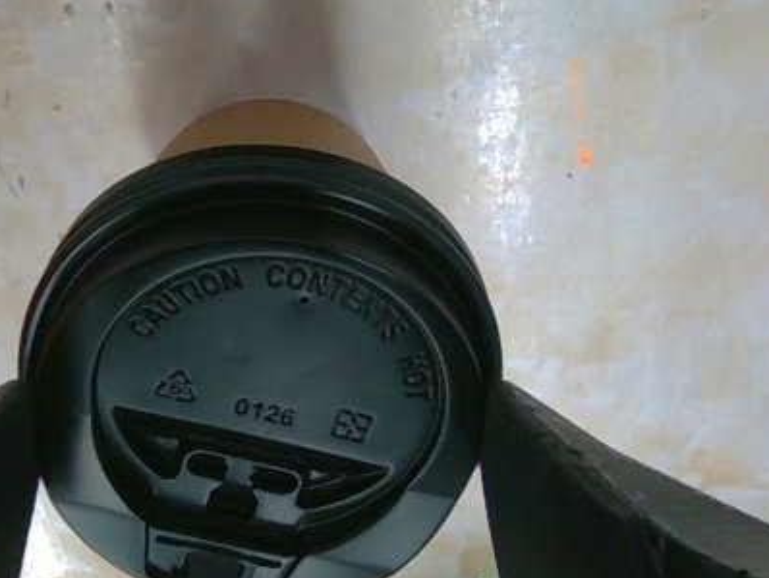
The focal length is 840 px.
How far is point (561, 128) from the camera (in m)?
0.224
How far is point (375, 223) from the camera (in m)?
0.130
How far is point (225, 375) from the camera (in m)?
0.134
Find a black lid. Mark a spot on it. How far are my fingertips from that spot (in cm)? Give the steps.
Where the fingertips would meet: pixel (262, 396), depth ≈ 14.9 cm
Black lid: pixel (263, 343), depth ≈ 13.1 cm
Ahead = object depth − fingertip depth = 13.1 − 14.9 = -1.8 cm
Right of the fingertips ≈ 0.1 cm
Down from the fingertips ≈ -1.1 cm
Distance = √(ahead² + right² + down²) = √((-1.8)² + 0.1² + (-1.1)²) = 2.1 cm
